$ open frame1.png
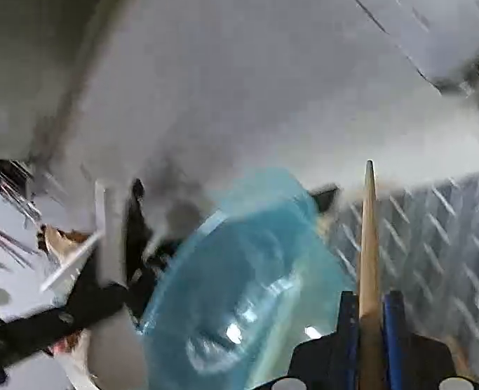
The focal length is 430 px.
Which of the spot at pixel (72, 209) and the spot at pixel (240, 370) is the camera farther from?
The spot at pixel (72, 209)

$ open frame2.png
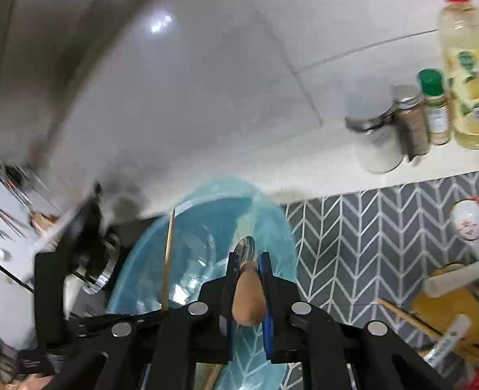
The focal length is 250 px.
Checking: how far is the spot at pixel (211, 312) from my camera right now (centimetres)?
About 7.9 centimeters

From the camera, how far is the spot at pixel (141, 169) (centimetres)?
About 66.9 centimeters

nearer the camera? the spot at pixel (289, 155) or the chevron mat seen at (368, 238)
The chevron mat seen at (368, 238)

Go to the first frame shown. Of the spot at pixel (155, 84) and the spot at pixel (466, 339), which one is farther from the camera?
The spot at pixel (155, 84)

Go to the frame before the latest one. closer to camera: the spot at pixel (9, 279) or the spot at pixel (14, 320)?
The spot at pixel (14, 320)

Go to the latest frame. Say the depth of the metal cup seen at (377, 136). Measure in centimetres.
About 28.5 centimeters

